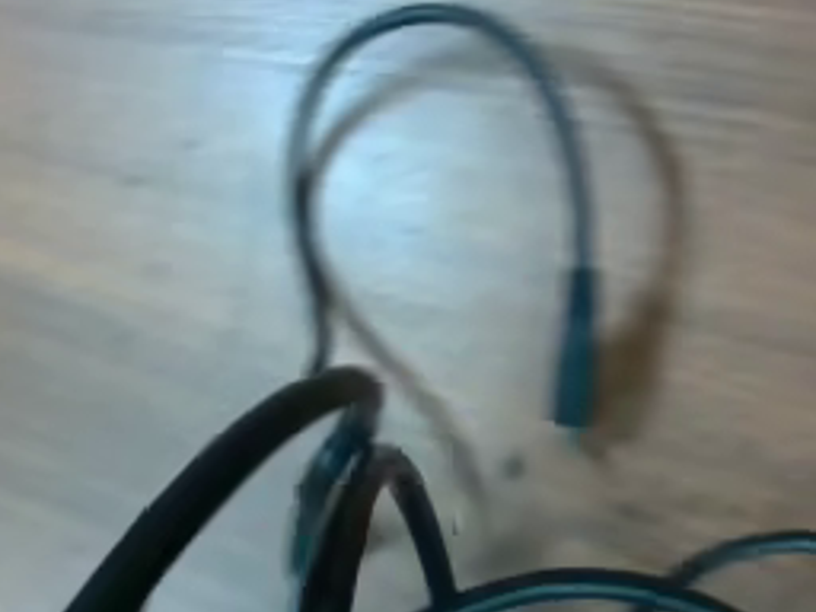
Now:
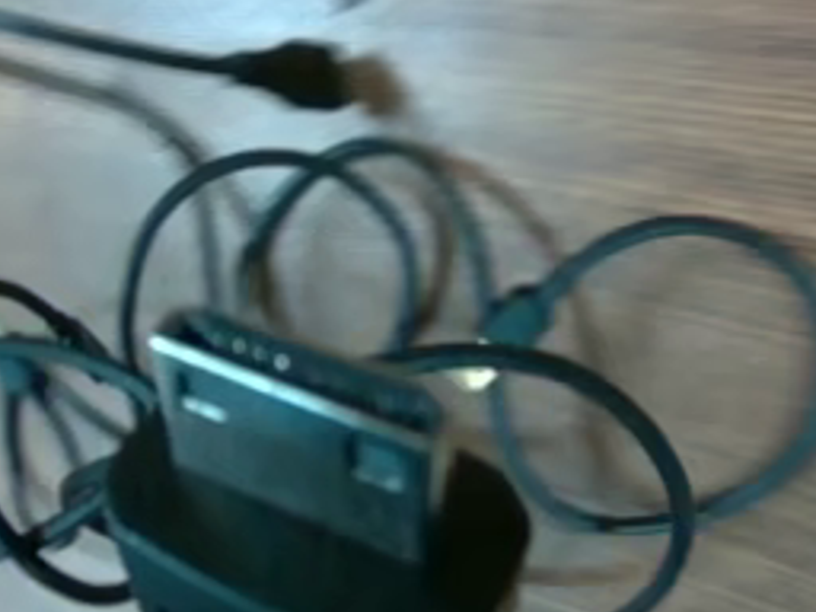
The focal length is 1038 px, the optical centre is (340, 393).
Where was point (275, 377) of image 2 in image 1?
moved
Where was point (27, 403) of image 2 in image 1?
out of view
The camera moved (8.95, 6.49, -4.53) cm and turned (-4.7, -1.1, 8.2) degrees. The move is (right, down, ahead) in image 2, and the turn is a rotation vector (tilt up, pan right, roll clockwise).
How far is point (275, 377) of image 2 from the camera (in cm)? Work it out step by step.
Match in image 1: it moved, so can't triangulate
Depth by eye ≈ 6.0 cm
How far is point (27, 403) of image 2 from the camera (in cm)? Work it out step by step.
Match in image 1: out of view, so can't triangulate
Depth by eye ≈ 43.7 cm
